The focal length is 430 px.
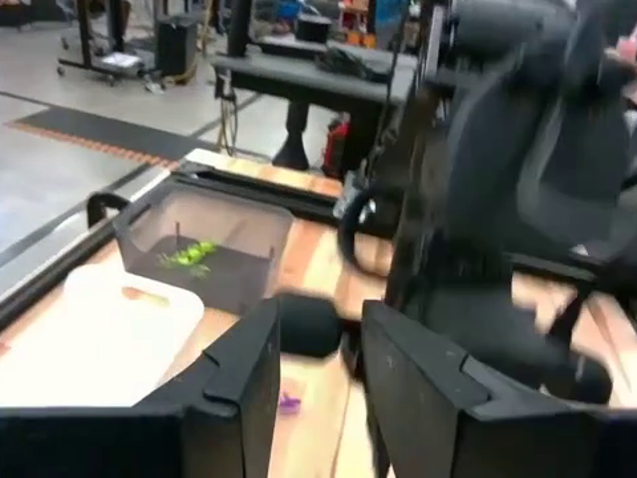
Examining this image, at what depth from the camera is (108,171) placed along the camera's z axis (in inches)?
97.76

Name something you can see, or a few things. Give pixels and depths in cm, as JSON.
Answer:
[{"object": "white cutting board", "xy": [108, 337], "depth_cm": 43.1}]

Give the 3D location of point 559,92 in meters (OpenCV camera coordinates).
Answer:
(0.082, -0.050, 0.153)

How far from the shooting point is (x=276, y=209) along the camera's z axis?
57.6 cm

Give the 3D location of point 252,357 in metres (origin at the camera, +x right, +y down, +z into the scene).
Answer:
(-0.011, 0.020, 0.072)

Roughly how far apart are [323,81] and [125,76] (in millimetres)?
3726

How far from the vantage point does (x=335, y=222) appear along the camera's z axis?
0.705 meters

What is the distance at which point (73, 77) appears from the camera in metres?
3.854

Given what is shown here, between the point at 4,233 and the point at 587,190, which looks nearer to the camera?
the point at 587,190

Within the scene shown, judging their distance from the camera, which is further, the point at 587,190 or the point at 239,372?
the point at 587,190

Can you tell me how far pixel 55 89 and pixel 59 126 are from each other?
920 millimetres

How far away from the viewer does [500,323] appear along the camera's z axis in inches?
7.51

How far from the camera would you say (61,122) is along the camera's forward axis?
2978 mm

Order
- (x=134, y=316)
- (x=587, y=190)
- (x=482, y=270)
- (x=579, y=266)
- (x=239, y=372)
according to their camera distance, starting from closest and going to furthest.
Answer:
(x=239, y=372), (x=587, y=190), (x=482, y=270), (x=134, y=316), (x=579, y=266)

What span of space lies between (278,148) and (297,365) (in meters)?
2.762

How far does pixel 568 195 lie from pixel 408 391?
11.1cm

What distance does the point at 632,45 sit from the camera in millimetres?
2515

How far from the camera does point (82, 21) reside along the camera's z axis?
3.818m
